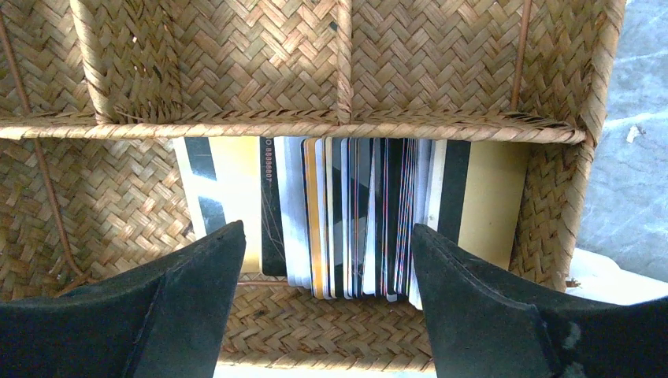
The spot at x=552, y=304 lies at roughly six centimetres from the camera.
Along the camera's viewing axis, the spot at x=187, y=273 is ten centimetres out.
distance from the spot at x=552, y=304 to the spot at x=641, y=307 is roughly two centimetres
Looking through the camera, the spot at x=341, y=302 is about eighteen centimetres away.
A straight line from the spot at x=194, y=90 to the spot at x=341, y=302 would be thirteen centimetres long.
The spot at x=341, y=198 sits sixteen centimetres from the camera.
